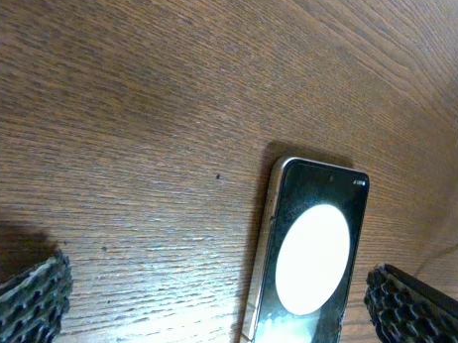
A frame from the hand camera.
<question>Please estimate the fingertips' distance from the phone located at (313,246). In mm, please. Tell me briefly.</question>
<answer>approx 77 mm</answer>
